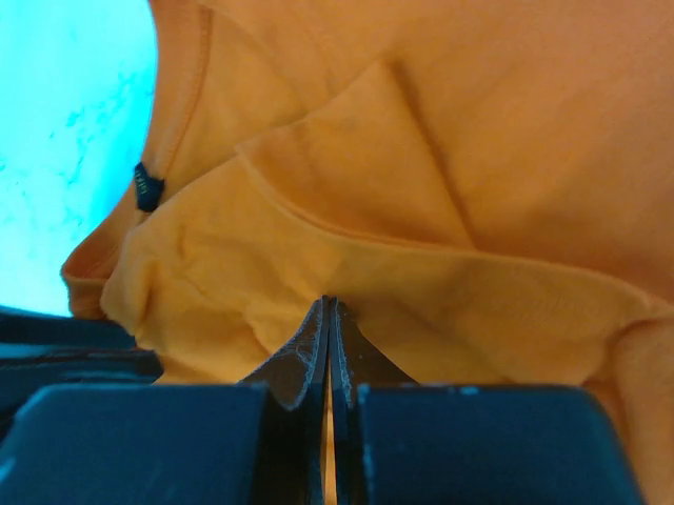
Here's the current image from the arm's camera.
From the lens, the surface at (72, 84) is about 20.3 cm away.
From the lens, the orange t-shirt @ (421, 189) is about 12.5 cm away.
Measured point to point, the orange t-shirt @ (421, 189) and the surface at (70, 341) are 17.7 cm apart.
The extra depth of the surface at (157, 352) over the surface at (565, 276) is 8.6 cm.
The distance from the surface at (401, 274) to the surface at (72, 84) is 19.2 cm.
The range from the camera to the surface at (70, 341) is 19.3 cm.
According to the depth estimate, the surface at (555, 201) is 11.1 cm from the camera.
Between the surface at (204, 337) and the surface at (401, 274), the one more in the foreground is the surface at (401, 274).
